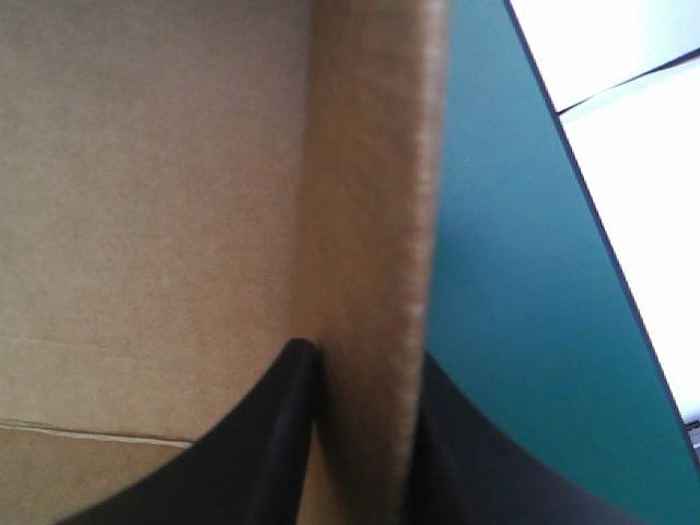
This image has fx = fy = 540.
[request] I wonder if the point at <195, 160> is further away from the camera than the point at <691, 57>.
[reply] no
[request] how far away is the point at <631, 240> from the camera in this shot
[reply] I'd estimate 25.0 cm.
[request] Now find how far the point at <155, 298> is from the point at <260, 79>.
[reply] approx 8.4 cm
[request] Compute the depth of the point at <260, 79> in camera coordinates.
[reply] Its depth is about 18.0 cm.
